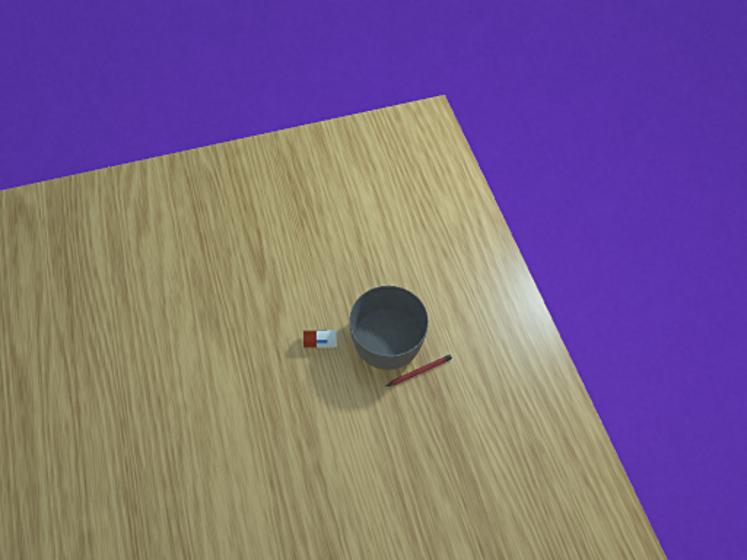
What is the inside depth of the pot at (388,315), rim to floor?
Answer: About 0.061 metres
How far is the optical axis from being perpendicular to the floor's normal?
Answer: About 60 degrees
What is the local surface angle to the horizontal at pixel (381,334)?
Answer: About 0 degrees
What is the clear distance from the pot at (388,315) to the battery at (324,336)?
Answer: About 0.022 metres
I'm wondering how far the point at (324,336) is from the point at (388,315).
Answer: About 0.109 metres
